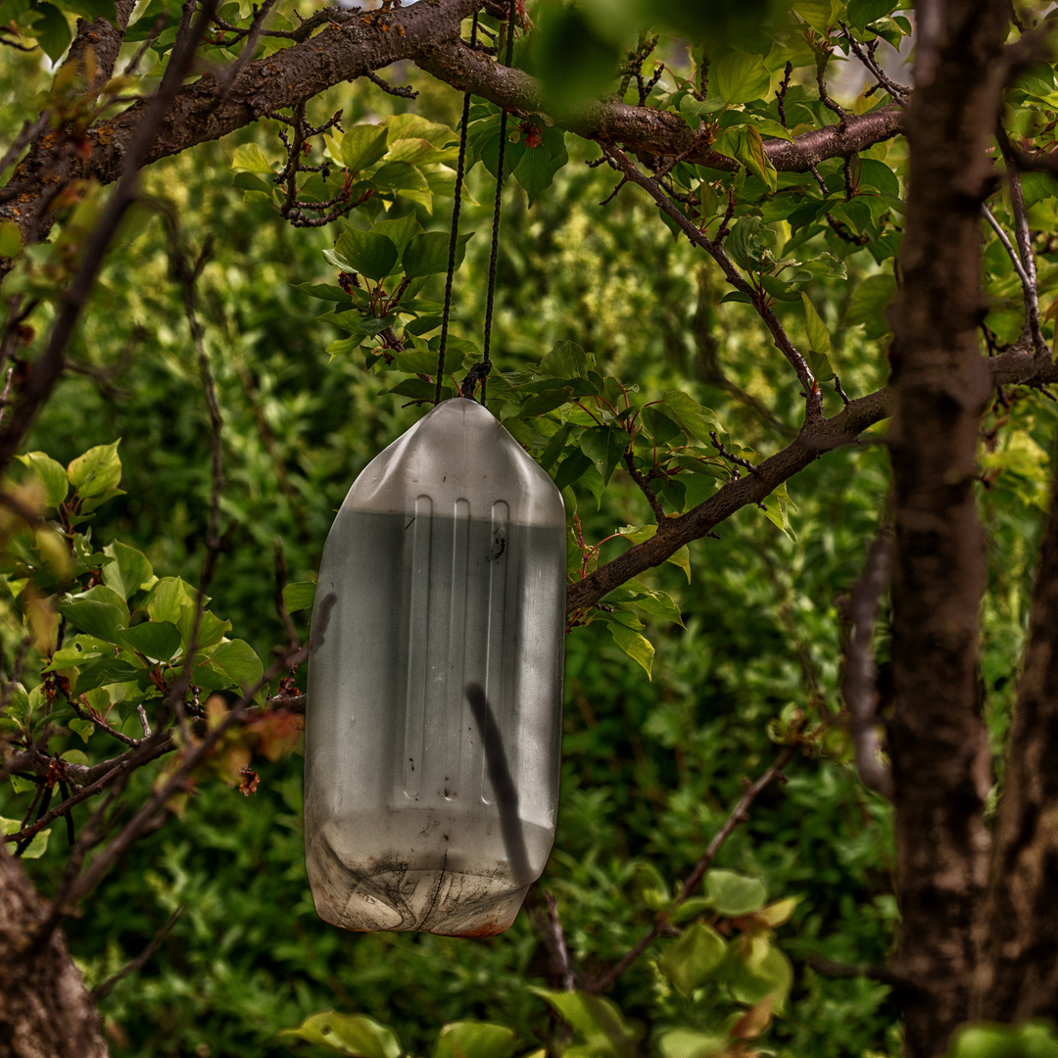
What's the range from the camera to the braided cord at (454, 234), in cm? The braided cord at (454, 234) sits about 105.3 cm away.
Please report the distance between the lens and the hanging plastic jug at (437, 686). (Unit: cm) Roughly 103.6 cm.
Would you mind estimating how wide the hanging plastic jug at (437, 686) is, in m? My estimate is 0.133 m.
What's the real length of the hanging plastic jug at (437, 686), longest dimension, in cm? I'd guess 28.4 cm.
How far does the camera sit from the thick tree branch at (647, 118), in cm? 117.9 cm from the camera.
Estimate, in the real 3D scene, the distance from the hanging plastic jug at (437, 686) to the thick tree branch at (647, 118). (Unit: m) Estimated: 0.391 m.
